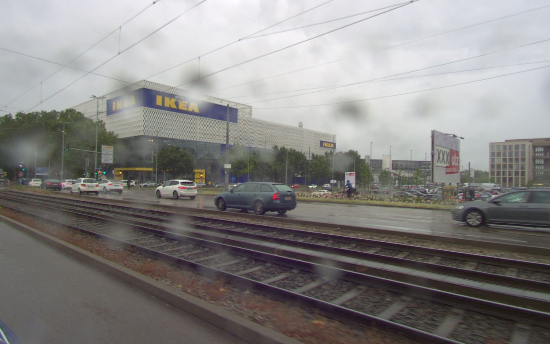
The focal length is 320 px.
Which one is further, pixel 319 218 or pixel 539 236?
pixel 319 218

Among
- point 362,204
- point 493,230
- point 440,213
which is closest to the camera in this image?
point 493,230

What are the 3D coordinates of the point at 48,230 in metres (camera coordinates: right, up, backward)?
(-7.60, -1.89, -10.46)

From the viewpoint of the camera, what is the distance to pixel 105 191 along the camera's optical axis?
115 feet

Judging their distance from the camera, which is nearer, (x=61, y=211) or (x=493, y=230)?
(x=493, y=230)

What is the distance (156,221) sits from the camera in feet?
46.8

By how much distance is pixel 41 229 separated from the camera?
10.4 metres

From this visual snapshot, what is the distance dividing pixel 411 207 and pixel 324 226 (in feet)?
48.9

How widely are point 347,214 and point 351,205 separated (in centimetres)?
852

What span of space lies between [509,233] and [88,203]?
2516 centimetres

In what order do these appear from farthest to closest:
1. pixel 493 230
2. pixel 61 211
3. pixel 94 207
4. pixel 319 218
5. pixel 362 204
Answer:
1. pixel 362 204
2. pixel 94 207
3. pixel 61 211
4. pixel 319 218
5. pixel 493 230

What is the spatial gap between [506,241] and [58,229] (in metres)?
15.4

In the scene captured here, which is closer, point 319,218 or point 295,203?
point 295,203

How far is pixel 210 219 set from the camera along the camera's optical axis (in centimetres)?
1403

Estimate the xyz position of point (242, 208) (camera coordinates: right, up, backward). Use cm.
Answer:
(-152, -163, -1480)

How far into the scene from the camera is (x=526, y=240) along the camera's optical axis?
11.4m

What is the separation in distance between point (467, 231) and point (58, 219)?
17.1 m

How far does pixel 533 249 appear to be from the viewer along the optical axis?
36.6 ft

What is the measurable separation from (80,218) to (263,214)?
784 centimetres

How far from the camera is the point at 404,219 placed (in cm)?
1526

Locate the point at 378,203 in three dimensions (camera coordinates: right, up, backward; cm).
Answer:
(932, -276, -3006)

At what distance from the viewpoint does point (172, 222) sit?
13869mm

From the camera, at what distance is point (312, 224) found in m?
11.2
